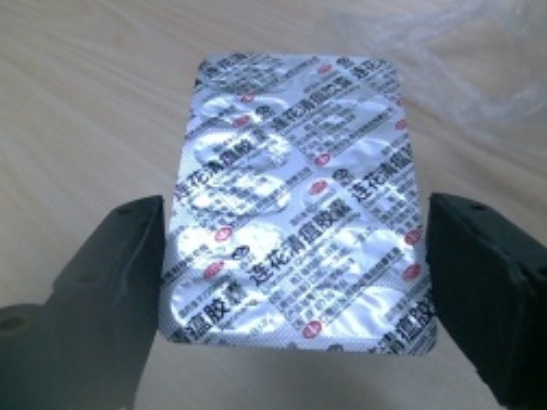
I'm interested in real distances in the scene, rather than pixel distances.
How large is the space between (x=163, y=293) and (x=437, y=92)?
7.47 inches

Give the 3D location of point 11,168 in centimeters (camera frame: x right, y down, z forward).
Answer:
(-13.4, -1.9, 23.5)

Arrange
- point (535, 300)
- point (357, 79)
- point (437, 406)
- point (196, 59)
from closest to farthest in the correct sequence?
point (535, 300), point (357, 79), point (437, 406), point (196, 59)

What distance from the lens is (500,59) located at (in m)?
0.240

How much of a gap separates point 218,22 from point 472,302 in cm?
25.3

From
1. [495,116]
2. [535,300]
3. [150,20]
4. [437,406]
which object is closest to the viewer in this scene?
[535,300]

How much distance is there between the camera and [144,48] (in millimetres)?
281

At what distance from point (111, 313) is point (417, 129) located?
0.606ft

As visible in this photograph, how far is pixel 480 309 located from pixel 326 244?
0.097 feet

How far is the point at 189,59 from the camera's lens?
270mm

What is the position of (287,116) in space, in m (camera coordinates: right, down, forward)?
(0.003, -0.021, 0.114)

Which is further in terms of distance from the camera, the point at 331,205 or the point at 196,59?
the point at 196,59

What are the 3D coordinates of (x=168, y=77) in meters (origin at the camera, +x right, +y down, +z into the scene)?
(-0.059, -0.072, 0.262)

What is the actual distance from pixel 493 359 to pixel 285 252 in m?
0.039

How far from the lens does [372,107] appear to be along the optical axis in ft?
0.386

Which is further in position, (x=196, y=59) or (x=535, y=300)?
(x=196, y=59)

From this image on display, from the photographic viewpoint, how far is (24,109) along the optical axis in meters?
0.261

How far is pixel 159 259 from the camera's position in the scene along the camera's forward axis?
9.0 centimetres

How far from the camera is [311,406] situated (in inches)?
6.15

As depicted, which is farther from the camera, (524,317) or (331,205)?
(331,205)

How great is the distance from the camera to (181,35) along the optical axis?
285mm

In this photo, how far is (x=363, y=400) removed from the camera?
0.156 m

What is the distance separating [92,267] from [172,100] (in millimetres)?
192
